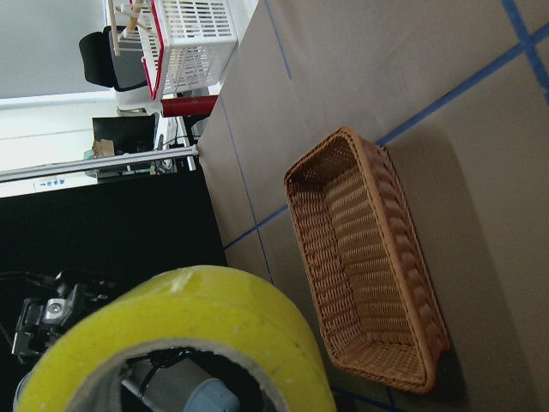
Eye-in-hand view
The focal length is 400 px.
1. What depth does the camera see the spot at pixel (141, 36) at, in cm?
142.4
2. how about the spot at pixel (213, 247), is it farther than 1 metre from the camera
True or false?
True.
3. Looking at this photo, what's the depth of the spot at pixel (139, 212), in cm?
141.1
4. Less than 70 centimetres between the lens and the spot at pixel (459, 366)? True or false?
True.
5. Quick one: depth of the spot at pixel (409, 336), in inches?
22.0
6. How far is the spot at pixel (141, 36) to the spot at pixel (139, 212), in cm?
63.2
